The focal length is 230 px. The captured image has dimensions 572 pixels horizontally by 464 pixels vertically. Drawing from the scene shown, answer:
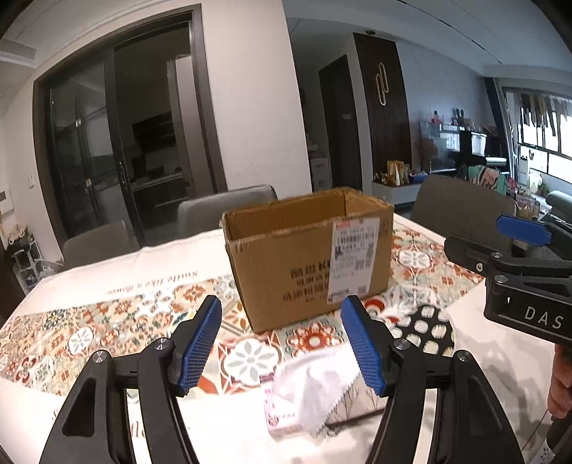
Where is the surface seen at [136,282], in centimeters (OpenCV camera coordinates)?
(-38.6, 12.7, 49.4)

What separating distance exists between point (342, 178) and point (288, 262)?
134.41 inches

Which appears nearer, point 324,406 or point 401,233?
point 324,406

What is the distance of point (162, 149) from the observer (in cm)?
306.0

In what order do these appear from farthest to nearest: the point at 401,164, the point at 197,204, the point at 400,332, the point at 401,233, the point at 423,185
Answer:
the point at 401,164
the point at 197,204
the point at 423,185
the point at 401,233
the point at 400,332

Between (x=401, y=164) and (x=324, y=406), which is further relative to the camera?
(x=401, y=164)

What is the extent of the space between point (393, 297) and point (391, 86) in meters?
2.912

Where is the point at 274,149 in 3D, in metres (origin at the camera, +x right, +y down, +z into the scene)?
(-0.075, -0.560, 1.485)

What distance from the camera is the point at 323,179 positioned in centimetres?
371.3

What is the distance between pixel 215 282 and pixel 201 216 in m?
0.374

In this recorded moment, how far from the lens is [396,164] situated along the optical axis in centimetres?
228.7

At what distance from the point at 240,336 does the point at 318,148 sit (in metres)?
3.915

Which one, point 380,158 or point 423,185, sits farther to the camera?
point 380,158

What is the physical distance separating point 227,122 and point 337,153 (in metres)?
2.420

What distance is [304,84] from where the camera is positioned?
3427 mm

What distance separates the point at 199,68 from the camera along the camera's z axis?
1159 millimetres

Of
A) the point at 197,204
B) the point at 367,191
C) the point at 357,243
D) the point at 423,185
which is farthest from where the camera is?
the point at 367,191

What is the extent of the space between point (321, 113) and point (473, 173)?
2914 mm

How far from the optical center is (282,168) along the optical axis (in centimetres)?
154.7

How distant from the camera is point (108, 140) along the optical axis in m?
1.251

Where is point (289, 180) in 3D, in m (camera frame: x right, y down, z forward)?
(0.023, -0.361, 1.589)

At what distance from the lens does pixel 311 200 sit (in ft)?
1.364

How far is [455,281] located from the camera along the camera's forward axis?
33.9cm
